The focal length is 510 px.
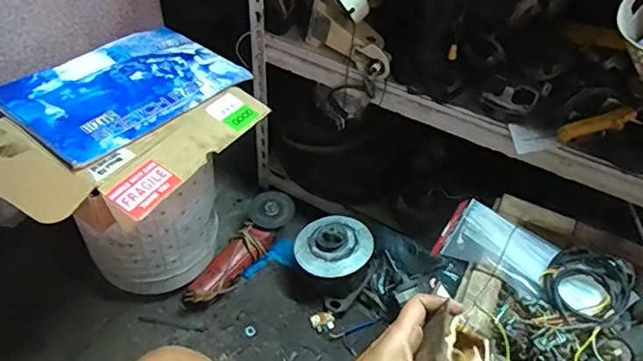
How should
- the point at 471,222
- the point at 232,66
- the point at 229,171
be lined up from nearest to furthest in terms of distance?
the point at 471,222 → the point at 232,66 → the point at 229,171

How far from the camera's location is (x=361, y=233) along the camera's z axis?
3.290 ft

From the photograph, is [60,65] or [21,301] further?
[21,301]

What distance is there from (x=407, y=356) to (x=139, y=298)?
0.74 metres

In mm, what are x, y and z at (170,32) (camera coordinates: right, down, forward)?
(-255, -249, 864)

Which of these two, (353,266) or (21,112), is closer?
(21,112)

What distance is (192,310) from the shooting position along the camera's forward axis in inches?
40.26

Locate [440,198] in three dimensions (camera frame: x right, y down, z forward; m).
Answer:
(0.236, 0.036, 1.020)

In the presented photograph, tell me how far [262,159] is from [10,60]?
55.4cm

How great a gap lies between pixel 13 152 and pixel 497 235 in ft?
2.13

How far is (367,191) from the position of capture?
1.18 m

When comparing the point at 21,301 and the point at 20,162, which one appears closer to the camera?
the point at 20,162

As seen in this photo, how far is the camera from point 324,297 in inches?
39.85

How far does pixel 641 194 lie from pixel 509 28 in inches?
13.11

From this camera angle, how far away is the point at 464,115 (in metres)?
0.83

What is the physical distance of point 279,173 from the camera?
3.872ft

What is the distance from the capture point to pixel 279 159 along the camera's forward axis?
3.840ft

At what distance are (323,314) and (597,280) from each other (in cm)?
50.9

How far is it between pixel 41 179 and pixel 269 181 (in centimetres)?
63.0

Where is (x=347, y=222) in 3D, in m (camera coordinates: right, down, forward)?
(0.052, 0.083, 1.027)

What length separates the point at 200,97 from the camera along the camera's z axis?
2.448ft

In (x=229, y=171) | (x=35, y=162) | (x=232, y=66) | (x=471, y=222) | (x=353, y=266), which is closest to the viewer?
(x=35, y=162)

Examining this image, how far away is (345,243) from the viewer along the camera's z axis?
97.9 cm
